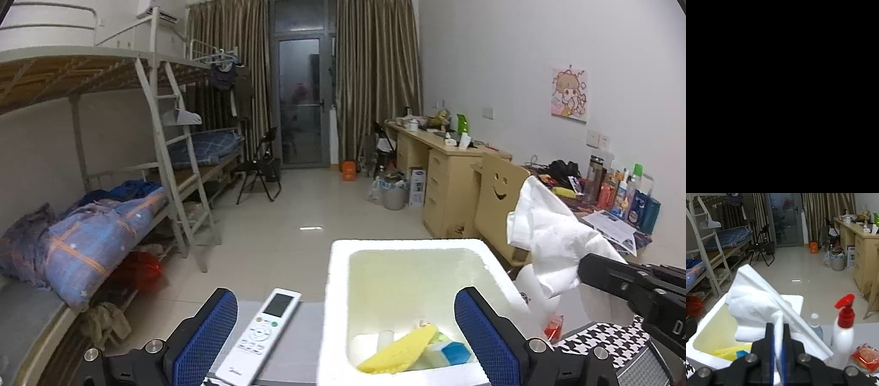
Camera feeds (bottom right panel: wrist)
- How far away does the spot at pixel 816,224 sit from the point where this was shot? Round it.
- Around 3.28 m.
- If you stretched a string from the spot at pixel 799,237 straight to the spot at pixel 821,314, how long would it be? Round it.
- About 2.67 m.
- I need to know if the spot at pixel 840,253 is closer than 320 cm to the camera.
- yes
